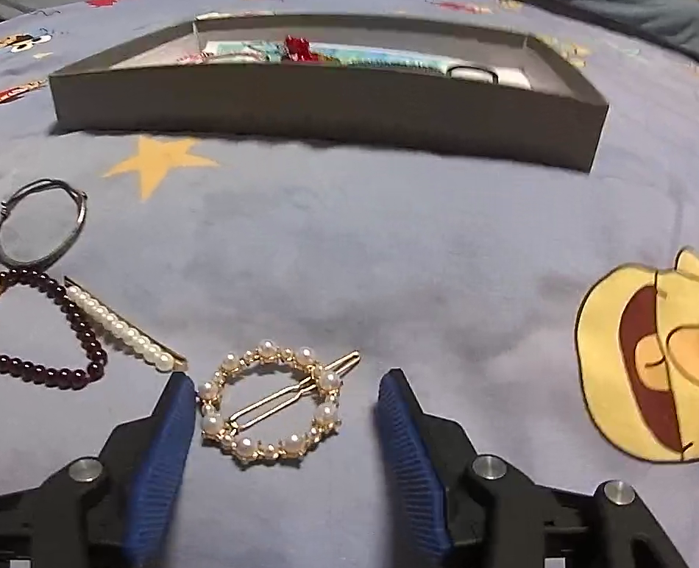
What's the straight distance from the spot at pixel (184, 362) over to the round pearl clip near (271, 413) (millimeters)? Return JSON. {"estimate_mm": 33}
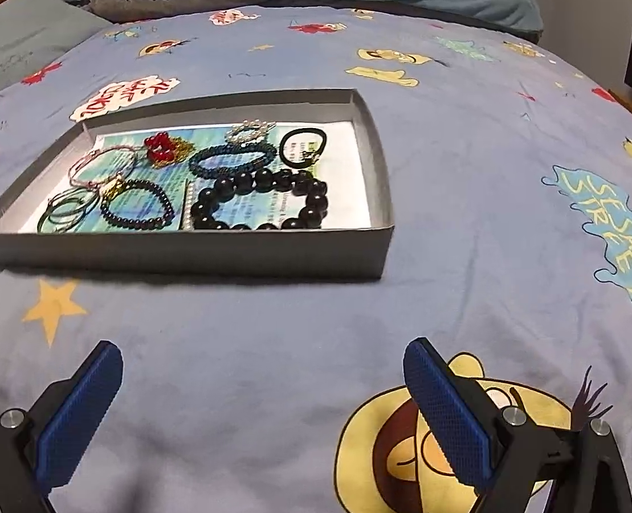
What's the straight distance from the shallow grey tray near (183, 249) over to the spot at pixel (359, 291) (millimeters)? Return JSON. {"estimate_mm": 92}
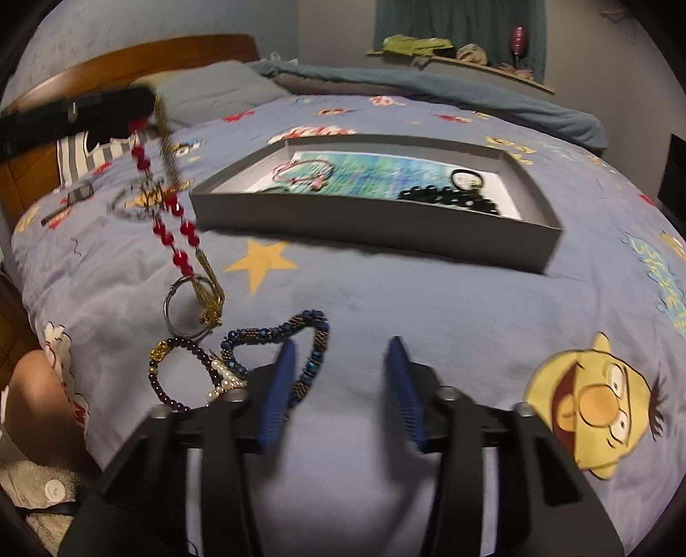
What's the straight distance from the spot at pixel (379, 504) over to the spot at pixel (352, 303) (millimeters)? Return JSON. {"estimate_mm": 106}
